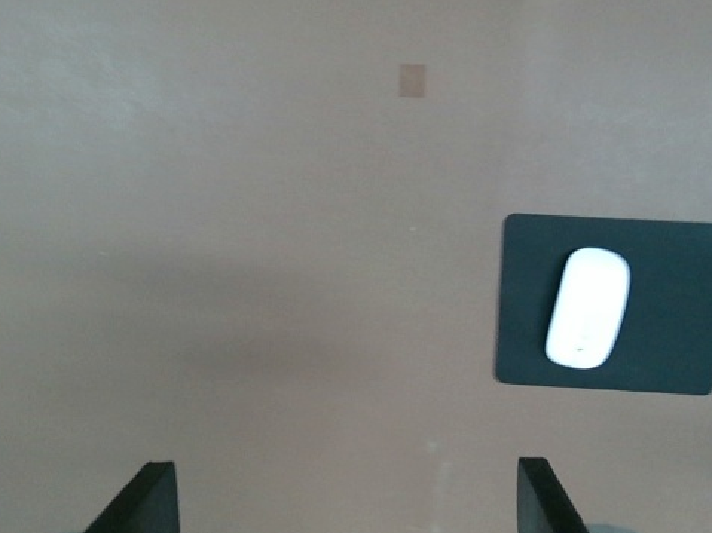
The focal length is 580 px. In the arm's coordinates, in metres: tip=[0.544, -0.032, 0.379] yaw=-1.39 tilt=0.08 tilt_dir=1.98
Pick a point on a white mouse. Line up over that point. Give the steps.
White mouse: at (595, 282)
Going straight down, the gripper lands at: (408, 274)
Offset right in the image ≈ 0.169 m
Offset up in the image ≈ -0.006 m
Image right, in the arm's axes = (cos(yaw), sin(yaw)) = (cos(-1.39), sin(-1.39)) = (0.180, -0.984)
Image up, in the arm's axes = (-sin(yaw), cos(yaw)) = (0.984, 0.180)
Move = offset right × image right + offset up × image up = 0.169 × (0.180, -0.984) + (-0.006) × (0.984, 0.180) = (0.025, -0.167) m
Target = tip + move = (0.544, -0.032) + (0.025, -0.167) = (0.569, -0.199) m
Distance to move = √(0.025² + (-0.167)²) = 0.169 m
Lined up before the move (within 0.02 m)? 0.169 ≥ 0.02, so no
